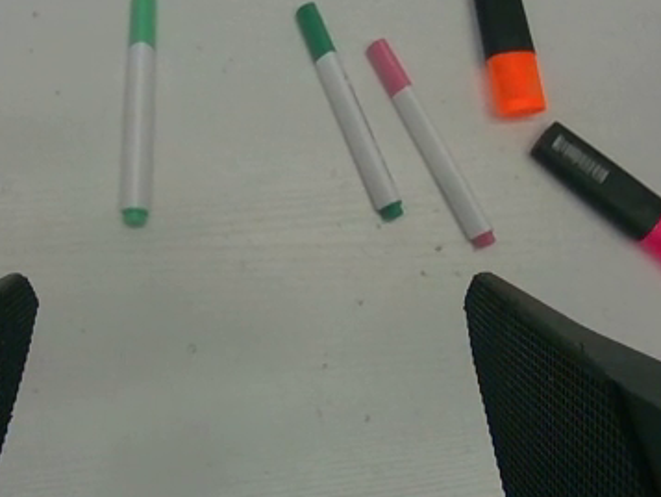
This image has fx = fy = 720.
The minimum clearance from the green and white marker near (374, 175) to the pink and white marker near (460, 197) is 1.7 centimeters.
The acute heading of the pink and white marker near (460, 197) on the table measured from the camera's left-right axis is 62 degrees.
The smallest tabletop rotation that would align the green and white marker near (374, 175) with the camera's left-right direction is 67 degrees.
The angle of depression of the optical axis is 76 degrees.
